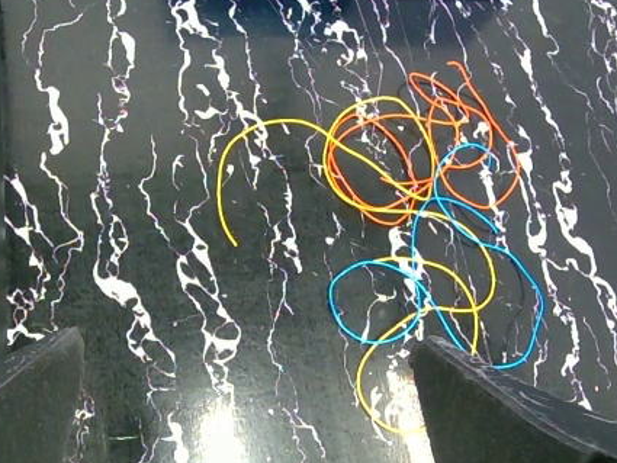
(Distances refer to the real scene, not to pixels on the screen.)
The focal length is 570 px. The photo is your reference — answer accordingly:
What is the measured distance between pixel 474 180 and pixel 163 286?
277 mm

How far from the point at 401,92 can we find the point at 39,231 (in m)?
0.315

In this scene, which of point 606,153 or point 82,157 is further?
point 606,153

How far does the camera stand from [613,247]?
1.713ft

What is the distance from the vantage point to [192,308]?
37.3 centimetres

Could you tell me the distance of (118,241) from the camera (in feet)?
1.217

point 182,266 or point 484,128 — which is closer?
point 182,266

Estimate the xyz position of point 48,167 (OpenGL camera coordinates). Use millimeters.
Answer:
(-176, 43, -372)

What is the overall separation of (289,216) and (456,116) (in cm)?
19.0

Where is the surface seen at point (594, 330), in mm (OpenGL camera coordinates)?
(236, -83, -483)

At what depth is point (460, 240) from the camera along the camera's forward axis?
46.8cm

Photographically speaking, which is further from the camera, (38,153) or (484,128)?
(484,128)

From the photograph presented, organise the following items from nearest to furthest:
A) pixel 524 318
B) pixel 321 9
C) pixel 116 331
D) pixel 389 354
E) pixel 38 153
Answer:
pixel 116 331
pixel 38 153
pixel 389 354
pixel 524 318
pixel 321 9

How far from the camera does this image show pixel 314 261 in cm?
41.6

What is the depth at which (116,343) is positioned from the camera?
0.348 meters

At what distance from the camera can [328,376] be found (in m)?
0.389

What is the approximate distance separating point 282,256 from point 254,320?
0.052 metres

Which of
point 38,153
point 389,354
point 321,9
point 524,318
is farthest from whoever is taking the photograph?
point 321,9

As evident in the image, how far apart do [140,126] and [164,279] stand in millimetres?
115

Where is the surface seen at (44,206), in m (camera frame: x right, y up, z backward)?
(-0.175, 0.017, -0.362)

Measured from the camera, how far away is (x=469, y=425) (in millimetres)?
115

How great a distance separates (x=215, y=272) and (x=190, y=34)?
0.195 meters

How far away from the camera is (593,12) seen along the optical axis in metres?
0.628
